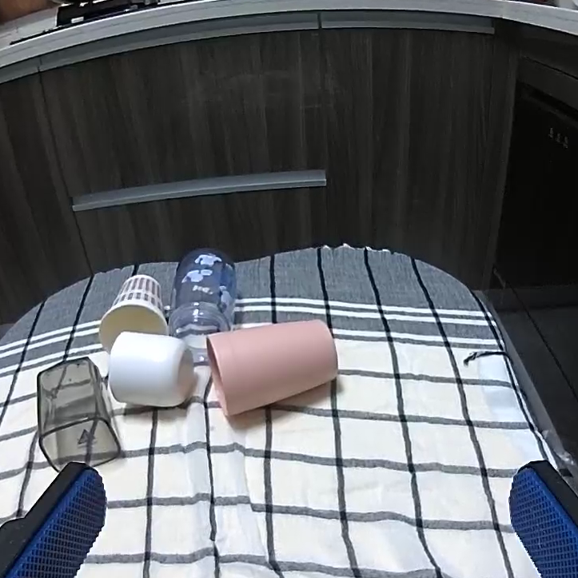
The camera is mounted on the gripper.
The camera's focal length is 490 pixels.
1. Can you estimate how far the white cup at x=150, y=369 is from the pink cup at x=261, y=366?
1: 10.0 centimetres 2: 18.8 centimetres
1
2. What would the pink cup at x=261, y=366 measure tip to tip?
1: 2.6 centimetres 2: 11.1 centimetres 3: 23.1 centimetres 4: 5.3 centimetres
2
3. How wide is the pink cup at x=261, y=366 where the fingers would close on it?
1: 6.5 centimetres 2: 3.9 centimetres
1
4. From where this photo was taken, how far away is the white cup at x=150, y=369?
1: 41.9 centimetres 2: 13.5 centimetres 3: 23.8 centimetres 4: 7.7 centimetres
1
